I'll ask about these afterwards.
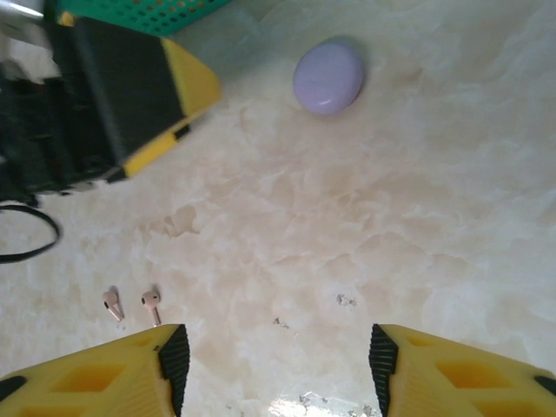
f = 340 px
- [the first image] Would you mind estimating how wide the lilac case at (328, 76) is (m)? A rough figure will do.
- approx. 0.05 m
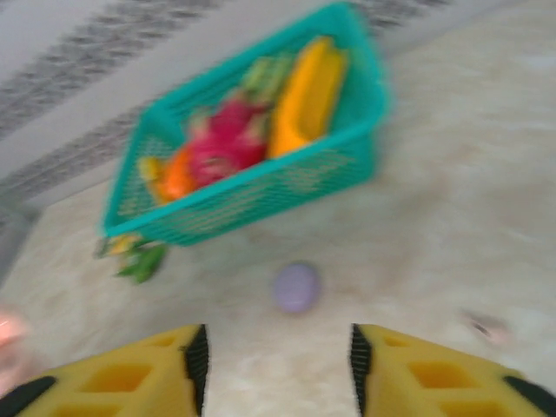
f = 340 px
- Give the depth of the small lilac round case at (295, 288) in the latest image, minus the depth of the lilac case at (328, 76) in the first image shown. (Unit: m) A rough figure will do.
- 0.10 m
